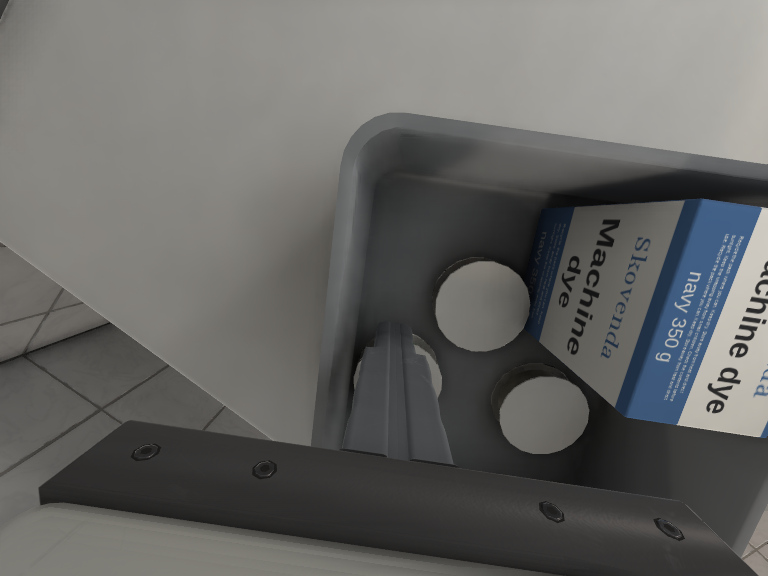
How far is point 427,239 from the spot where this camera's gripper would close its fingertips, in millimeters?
89

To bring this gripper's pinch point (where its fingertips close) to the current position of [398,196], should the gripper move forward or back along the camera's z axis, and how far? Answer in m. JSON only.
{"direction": "forward", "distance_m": 0.039}

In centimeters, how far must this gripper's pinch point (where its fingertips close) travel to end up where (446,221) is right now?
10.4

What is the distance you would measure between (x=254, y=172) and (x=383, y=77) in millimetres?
119

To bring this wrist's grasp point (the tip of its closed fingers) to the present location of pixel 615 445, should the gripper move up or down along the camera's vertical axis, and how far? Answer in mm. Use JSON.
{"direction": "down", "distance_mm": 89}

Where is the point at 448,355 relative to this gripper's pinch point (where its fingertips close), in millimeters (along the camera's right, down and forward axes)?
(49, 24, 65)

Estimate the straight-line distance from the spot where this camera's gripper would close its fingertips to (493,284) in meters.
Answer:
0.086

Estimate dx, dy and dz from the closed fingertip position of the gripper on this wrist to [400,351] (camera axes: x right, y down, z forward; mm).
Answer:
(3, -2, -46)

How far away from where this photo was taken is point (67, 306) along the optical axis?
0.523m

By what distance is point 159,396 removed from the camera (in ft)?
2.017

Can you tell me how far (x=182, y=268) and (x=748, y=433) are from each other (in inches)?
14.01

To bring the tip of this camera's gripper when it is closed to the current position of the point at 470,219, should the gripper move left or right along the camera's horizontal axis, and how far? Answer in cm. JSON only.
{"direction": "right", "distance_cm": 6.1}

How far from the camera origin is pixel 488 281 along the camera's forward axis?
230mm

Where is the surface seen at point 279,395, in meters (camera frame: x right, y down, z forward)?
(-0.095, 0.097, 0.289)

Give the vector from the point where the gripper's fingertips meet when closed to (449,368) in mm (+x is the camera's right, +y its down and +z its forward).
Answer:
(51, 35, 68)

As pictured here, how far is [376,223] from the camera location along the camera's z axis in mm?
249

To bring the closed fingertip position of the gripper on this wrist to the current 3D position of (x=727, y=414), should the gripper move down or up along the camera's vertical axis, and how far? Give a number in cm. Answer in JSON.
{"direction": "down", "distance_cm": 1.9}

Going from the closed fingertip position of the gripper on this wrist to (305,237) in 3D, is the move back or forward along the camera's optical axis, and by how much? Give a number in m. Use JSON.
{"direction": "forward", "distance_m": 0.051}

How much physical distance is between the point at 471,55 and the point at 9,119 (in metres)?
0.353

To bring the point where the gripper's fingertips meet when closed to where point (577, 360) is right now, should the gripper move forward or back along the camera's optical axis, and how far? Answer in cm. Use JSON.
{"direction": "back", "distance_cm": 3.5}
